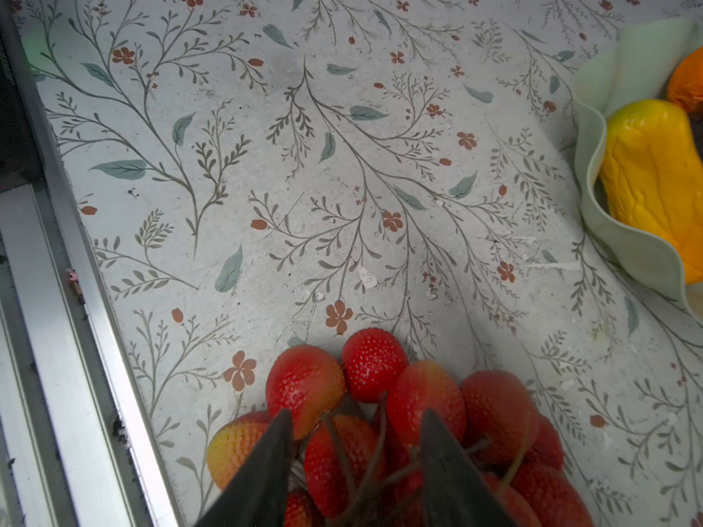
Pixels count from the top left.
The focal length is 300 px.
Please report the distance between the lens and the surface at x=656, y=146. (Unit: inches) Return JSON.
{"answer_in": 6.5}
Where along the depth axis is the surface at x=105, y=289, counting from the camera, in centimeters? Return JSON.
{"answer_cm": 17.8}
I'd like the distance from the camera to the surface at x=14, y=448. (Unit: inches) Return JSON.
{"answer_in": 6.1}
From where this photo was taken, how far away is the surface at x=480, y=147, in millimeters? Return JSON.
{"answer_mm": 236}
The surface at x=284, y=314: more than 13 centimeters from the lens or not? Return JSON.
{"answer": true}
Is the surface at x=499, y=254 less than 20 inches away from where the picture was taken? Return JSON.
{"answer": true}
